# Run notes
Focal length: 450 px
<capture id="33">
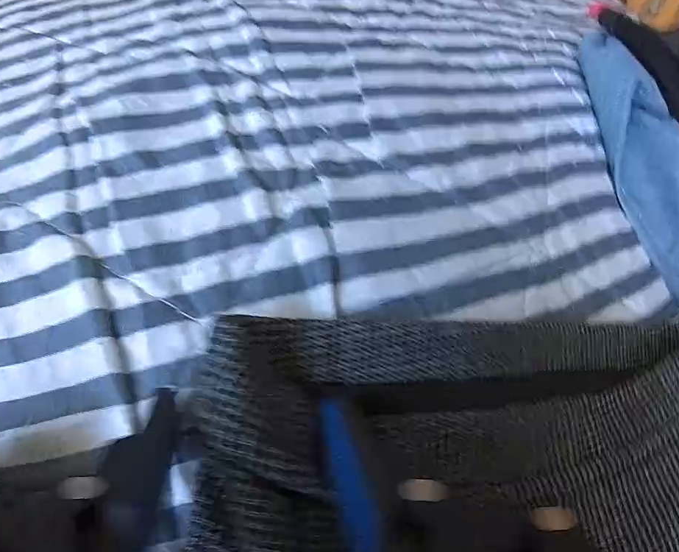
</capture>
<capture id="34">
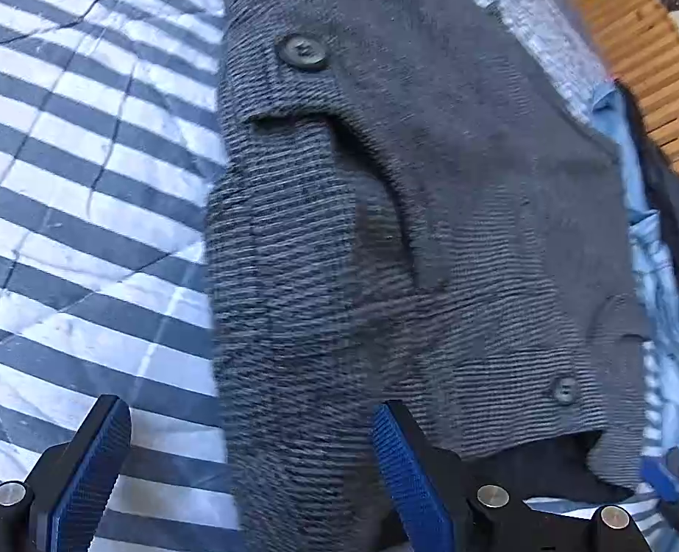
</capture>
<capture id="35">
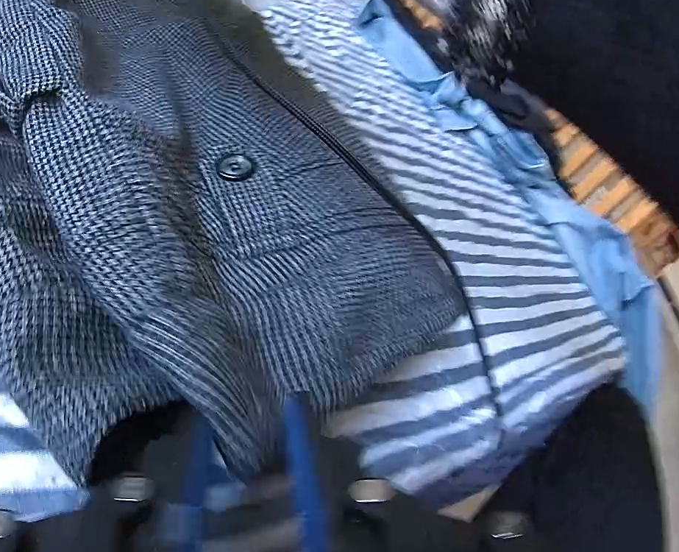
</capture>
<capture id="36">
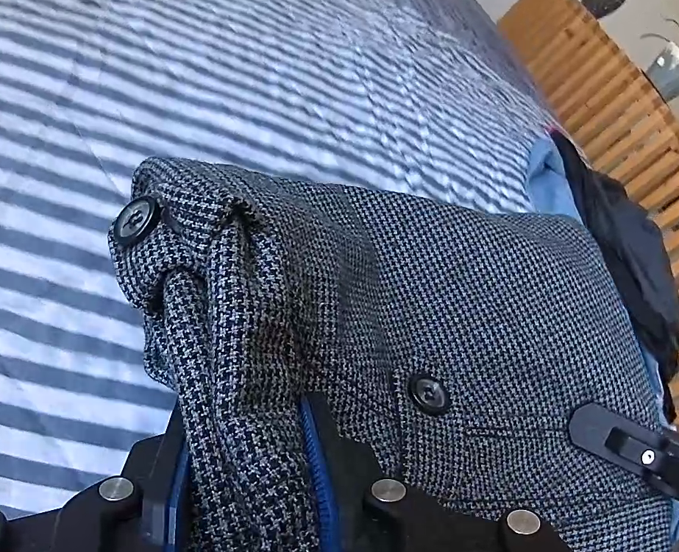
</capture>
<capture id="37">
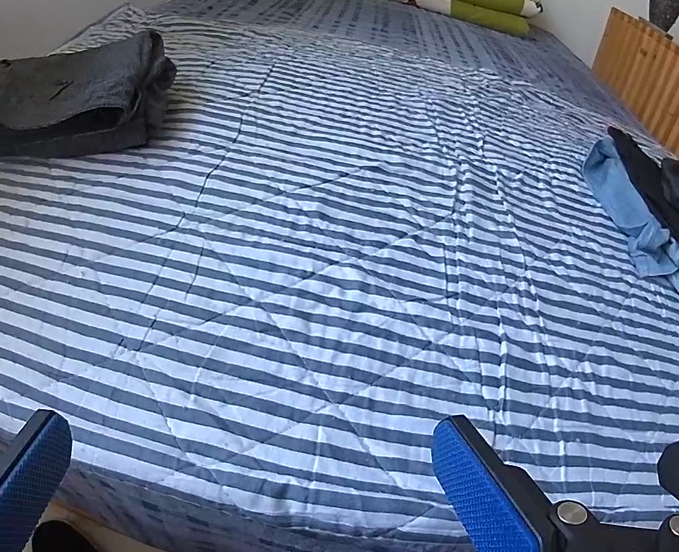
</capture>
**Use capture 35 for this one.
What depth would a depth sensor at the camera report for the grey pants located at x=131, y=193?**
approximately 13.1 cm

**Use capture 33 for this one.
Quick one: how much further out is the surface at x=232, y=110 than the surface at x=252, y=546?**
approximately 8.3 cm

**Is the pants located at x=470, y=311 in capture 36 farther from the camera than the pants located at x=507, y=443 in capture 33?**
yes

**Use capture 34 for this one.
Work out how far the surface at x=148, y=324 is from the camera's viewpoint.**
approximately 12.2 cm

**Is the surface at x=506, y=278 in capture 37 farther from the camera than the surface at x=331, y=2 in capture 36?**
no

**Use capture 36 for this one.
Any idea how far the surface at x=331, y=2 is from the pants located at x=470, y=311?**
approximately 55.0 cm

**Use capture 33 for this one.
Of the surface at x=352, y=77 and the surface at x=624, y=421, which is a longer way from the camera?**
the surface at x=352, y=77

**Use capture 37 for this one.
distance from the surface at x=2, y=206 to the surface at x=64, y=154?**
approximately 11.3 cm

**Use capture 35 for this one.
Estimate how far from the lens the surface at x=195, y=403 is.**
approximately 11.1 cm

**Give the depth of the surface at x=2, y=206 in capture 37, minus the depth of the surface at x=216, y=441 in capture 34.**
29.2 cm

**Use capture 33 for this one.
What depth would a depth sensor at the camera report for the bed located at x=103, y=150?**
approximately 15.1 cm

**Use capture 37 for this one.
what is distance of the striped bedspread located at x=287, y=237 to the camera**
approximately 45.2 cm

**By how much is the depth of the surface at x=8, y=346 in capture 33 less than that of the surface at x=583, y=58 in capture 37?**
162.9 cm

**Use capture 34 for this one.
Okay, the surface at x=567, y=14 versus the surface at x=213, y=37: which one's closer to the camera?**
the surface at x=213, y=37

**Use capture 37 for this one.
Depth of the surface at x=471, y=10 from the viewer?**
approximately 137.3 cm

